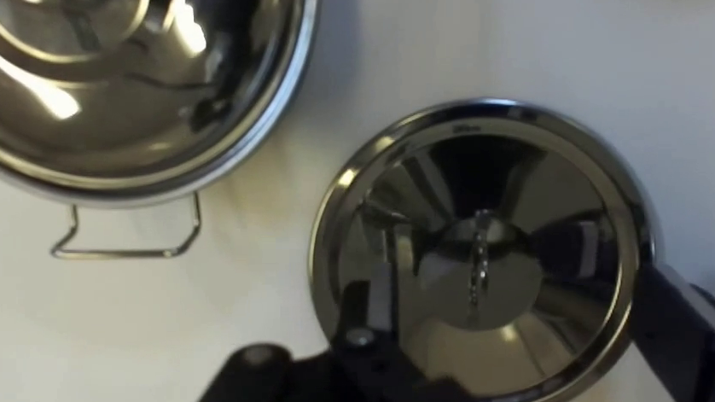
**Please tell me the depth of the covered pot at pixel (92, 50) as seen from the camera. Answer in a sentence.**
Along the camera's viewing axis, the covered pot at pixel (92, 50) is 13.6 cm out.

